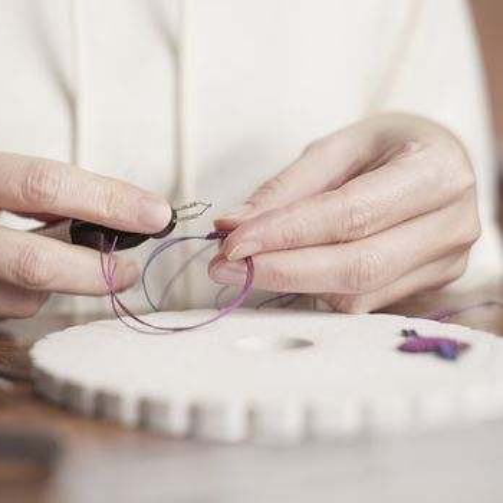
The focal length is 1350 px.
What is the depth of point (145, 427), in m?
0.346
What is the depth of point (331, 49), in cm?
60.6
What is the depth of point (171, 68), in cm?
57.8
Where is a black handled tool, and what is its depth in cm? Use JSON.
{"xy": [127, 237], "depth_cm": 43.5}
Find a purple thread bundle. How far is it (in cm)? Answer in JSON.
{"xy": [153, 256], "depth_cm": 44.7}
